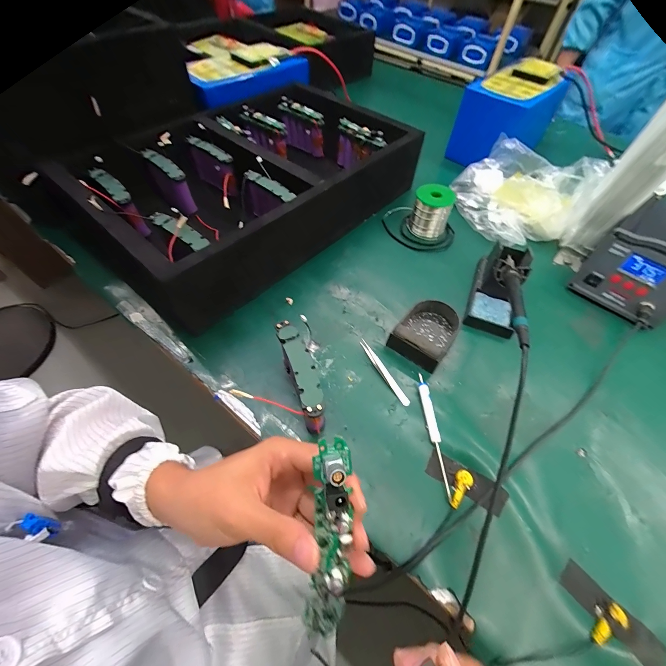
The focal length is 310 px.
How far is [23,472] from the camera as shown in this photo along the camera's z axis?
262mm

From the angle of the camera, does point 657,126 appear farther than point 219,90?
No

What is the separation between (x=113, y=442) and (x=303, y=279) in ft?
1.065

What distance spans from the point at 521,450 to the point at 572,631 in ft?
0.502

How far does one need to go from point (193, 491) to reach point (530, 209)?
68.4cm

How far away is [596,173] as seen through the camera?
49.1 centimetres

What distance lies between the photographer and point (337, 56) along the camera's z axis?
2.875 ft

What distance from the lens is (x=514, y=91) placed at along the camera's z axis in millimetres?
643

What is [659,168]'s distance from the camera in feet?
1.356

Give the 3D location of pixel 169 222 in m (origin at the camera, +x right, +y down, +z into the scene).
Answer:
(-0.230, -0.156, 0.431)

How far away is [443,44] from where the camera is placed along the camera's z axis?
1371mm

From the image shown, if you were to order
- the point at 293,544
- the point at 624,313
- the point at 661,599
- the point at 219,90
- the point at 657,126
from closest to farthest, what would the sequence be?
1. the point at 293,544
2. the point at 661,599
3. the point at 657,126
4. the point at 624,313
5. the point at 219,90

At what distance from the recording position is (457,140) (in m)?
0.713

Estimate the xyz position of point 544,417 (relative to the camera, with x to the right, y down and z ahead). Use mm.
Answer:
(263, 106, 382)

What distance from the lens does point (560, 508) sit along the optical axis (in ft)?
1.056

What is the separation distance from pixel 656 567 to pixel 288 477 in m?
0.375

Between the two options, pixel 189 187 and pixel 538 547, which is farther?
pixel 189 187

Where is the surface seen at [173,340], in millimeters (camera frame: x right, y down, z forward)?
(-224, 11, 431)

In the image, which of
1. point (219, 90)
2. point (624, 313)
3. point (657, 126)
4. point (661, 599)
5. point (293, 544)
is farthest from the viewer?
point (219, 90)

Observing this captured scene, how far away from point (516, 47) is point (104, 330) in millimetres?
2173

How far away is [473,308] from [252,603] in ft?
1.593

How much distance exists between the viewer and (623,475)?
0.342m
